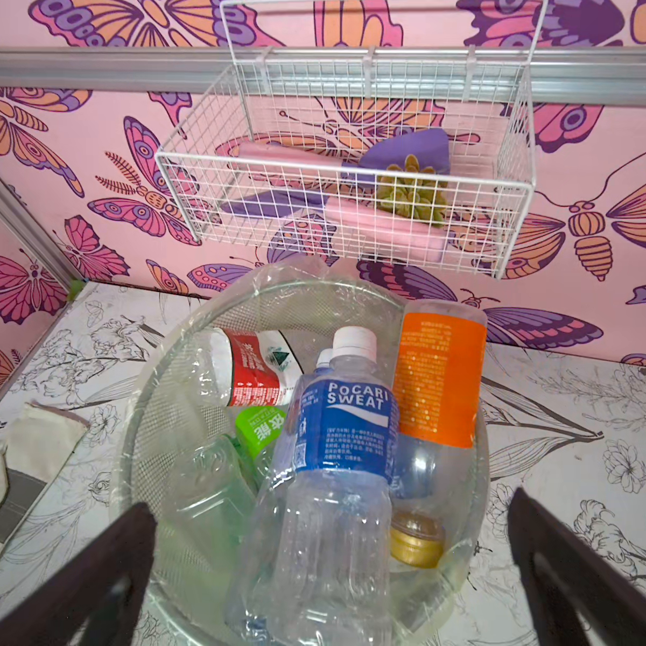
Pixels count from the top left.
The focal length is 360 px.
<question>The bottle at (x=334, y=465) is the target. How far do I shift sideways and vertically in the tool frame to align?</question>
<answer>Right: 1 millimetre, down: 62 millimetres.</answer>
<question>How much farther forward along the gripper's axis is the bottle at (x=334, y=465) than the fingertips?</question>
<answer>75 millimetres.</answer>
